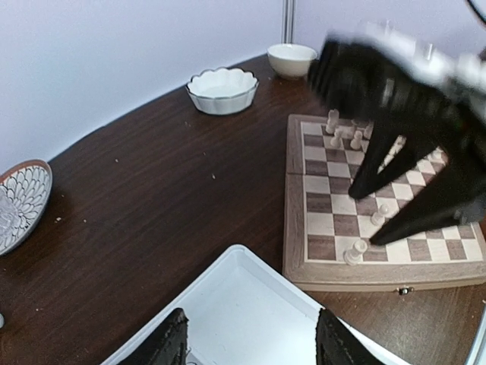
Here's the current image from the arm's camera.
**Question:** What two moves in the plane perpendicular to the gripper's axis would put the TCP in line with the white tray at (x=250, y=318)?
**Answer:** 0.001 m left; 0.123 m down

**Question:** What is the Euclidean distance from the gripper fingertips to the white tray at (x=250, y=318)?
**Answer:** About 0.155 m

